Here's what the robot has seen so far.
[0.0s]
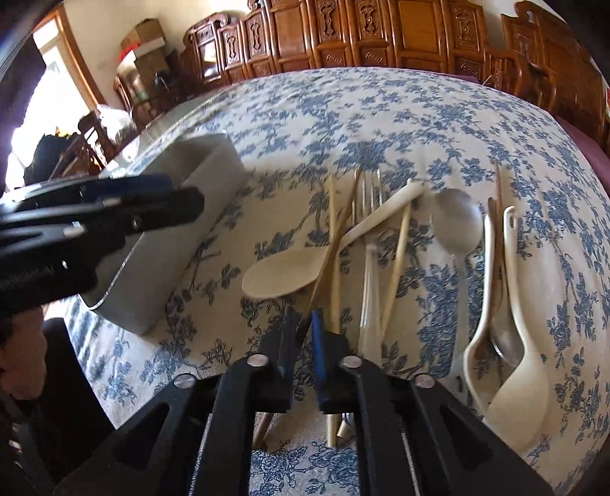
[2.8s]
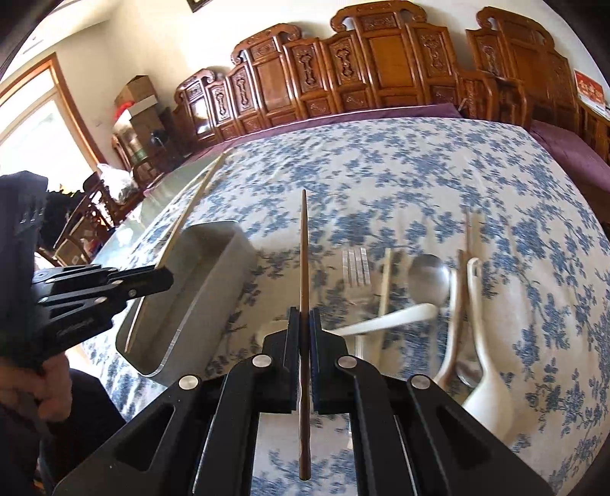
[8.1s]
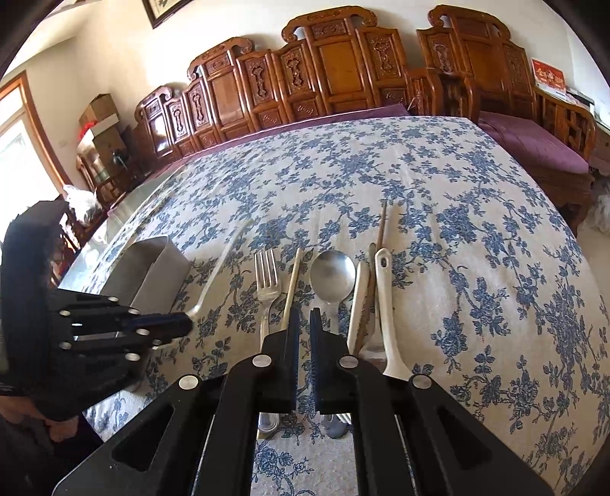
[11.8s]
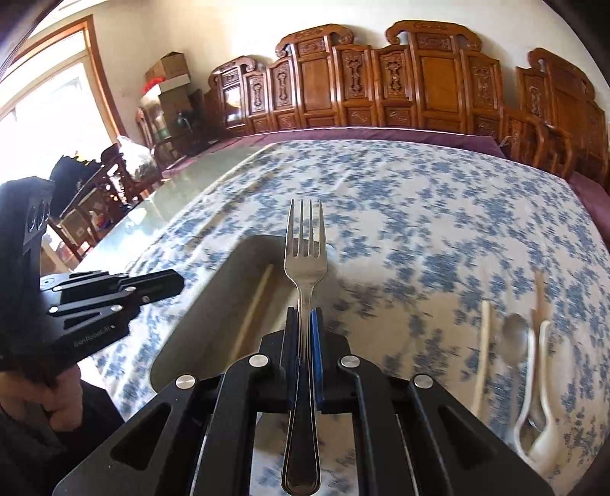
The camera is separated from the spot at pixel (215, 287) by 0.25 m.
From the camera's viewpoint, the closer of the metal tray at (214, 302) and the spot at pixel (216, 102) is the metal tray at (214, 302).
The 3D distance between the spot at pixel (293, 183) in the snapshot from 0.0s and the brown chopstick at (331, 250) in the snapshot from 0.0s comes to 0.09 m.
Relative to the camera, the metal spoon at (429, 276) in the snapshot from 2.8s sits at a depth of 0.19 m.
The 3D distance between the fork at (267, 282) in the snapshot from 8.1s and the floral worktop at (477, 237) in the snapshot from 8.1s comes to 0.24 m.
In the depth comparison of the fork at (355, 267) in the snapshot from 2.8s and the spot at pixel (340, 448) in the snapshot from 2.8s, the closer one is the spot at pixel (340, 448) in the snapshot from 2.8s.
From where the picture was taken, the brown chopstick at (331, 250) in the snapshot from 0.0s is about 0.16 m away.
